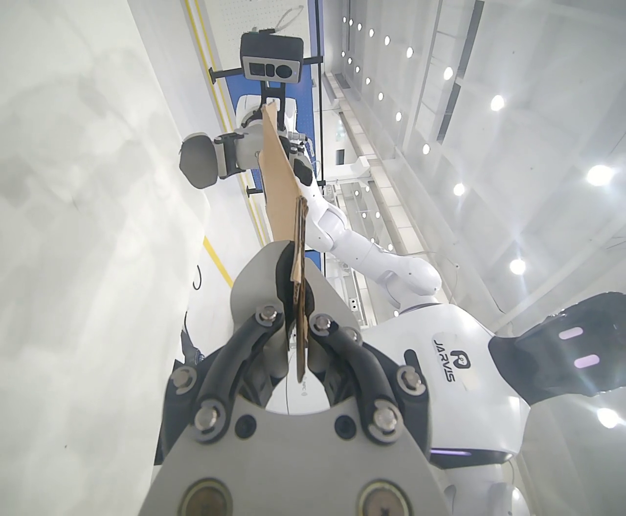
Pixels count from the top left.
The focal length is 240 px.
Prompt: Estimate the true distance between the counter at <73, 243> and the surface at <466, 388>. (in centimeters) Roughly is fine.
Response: roughly 59 cm

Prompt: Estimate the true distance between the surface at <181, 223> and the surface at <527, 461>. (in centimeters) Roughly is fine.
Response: roughly 567 cm

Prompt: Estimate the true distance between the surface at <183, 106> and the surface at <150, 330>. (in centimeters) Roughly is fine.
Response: roughly 210 cm

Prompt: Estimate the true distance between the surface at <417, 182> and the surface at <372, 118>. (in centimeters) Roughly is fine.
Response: roughly 261 cm

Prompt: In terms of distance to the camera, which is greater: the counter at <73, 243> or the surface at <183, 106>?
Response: the surface at <183, 106>

